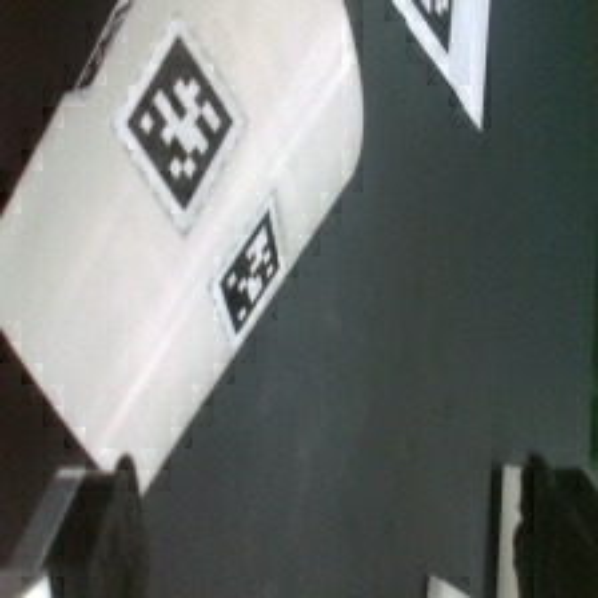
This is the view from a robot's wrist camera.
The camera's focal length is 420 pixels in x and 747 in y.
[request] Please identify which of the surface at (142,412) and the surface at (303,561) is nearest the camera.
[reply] the surface at (142,412)
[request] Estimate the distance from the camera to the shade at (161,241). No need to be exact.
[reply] 114 mm
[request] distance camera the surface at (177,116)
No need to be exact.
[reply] 117 mm
